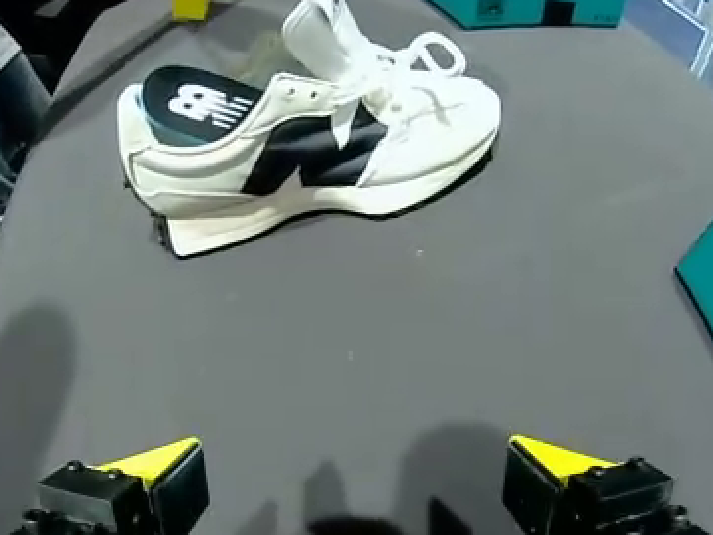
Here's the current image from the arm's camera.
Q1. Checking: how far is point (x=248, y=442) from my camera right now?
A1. About 0.226 metres.

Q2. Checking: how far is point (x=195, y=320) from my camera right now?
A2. About 0.275 metres.

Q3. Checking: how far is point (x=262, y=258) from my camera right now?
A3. About 0.299 metres.

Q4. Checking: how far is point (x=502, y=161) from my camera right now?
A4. About 0.336 metres.

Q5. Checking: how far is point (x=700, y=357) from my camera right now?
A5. About 0.225 metres.

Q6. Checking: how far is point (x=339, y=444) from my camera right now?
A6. About 0.223 metres.

